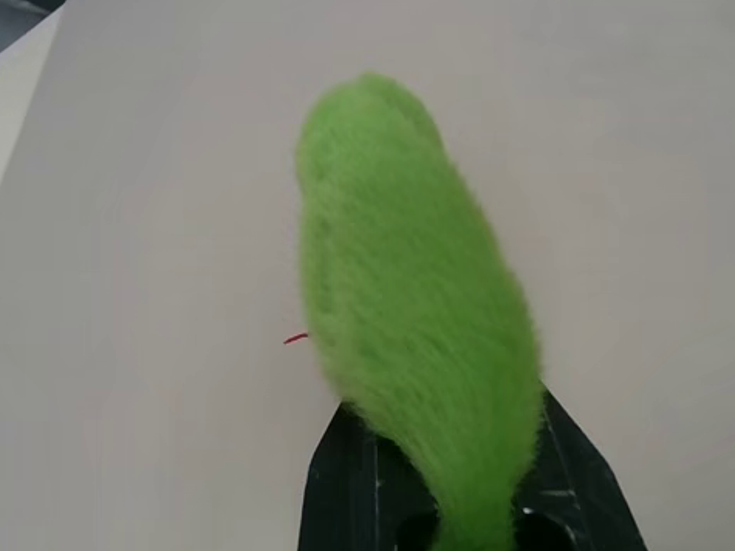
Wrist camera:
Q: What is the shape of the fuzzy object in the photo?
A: It is elongated and rounded at the top, a bit like a plump sausage.
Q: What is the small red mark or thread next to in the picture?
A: It is next to the left edge of the fuzzy green object.
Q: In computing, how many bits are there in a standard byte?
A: A standard byte has eight bits.
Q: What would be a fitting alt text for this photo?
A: A fuzzy bright green object held by a dark gripper above a pale surface.
Q: Work out how far the point located at column 413, row 313 is from the camera's viewpoint.
A: 6.6 cm
